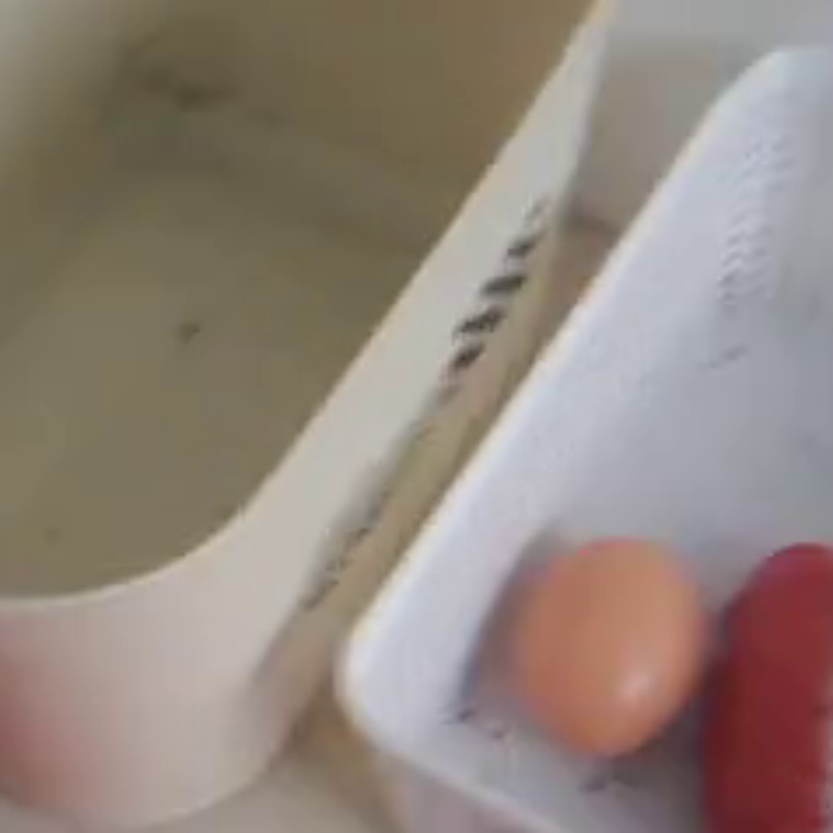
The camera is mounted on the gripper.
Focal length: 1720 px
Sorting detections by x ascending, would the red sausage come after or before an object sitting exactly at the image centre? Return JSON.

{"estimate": "after"}

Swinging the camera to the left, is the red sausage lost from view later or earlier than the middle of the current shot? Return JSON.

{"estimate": "earlier"}

